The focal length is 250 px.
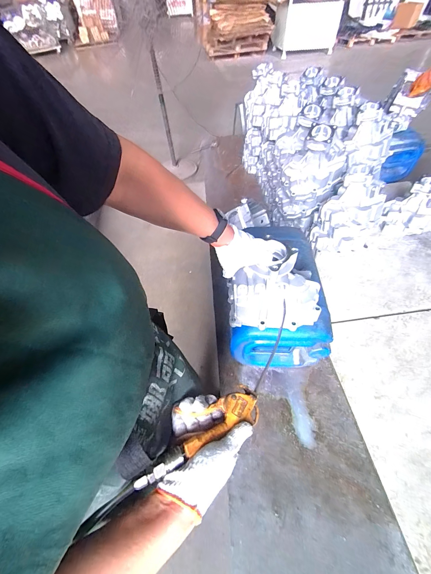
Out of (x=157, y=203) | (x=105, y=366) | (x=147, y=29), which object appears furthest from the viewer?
(x=147, y=29)

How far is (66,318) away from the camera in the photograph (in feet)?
0.549

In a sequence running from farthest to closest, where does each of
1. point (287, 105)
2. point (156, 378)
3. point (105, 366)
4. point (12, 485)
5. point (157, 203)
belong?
point (287, 105)
point (157, 203)
point (156, 378)
point (105, 366)
point (12, 485)

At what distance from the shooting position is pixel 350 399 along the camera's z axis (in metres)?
0.707

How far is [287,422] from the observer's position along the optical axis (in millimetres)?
693

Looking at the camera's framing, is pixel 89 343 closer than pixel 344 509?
Yes

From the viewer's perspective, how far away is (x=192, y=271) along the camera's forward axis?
1.634 meters

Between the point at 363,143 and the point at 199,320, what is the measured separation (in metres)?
1.141

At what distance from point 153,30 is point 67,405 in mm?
2833

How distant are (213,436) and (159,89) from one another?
2715 mm

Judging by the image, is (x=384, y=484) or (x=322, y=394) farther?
(x=322, y=394)

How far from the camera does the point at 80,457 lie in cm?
16.4

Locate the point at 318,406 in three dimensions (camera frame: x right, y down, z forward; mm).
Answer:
(295, 341, 712)

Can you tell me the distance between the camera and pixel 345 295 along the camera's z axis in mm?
934

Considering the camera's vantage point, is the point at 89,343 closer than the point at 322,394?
Yes

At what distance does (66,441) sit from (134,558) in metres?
0.186

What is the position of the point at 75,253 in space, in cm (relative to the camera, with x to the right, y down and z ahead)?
(-9.8, -2.4, 17.5)

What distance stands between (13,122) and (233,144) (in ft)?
6.236

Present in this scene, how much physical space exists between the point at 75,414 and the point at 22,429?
0.101ft

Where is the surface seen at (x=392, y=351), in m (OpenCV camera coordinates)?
(0.556, 0.201, 0.784)

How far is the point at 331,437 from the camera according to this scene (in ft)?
2.175

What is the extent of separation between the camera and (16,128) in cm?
18.8

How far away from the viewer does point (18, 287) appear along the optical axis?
131 millimetres
